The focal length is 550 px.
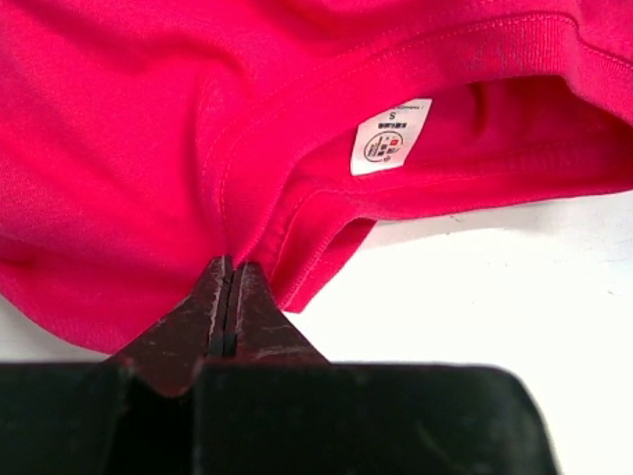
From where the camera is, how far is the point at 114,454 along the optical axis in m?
0.04

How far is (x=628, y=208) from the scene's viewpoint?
0.912 feet

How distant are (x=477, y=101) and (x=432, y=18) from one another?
0.144ft

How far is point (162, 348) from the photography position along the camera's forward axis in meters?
0.08

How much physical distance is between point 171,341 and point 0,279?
0.344 ft

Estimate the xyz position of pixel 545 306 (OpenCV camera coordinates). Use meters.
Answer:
(0.104, 0.031, 0.262)

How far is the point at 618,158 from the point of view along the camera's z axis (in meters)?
0.21

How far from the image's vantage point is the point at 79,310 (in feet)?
0.55

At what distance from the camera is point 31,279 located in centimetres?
16.4

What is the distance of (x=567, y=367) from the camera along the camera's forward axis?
10.61 inches

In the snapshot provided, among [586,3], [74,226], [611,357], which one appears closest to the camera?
[74,226]

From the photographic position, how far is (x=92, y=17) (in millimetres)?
149

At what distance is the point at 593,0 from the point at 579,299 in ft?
0.46

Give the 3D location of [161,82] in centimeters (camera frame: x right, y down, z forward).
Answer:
(-4.9, -4.9, 16.4)

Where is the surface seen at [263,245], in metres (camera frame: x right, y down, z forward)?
(-0.017, 0.003, 0.172)

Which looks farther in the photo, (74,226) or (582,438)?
(582,438)

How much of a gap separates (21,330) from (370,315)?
5.24 inches

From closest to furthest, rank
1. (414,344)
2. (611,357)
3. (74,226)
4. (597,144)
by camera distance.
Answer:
(74,226)
(597,144)
(414,344)
(611,357)

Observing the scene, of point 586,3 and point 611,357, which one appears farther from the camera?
point 611,357

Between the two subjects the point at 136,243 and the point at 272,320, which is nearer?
the point at 272,320

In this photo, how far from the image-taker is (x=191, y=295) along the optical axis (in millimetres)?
112

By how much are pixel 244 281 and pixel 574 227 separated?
0.20 meters

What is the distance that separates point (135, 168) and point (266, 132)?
4.3 centimetres
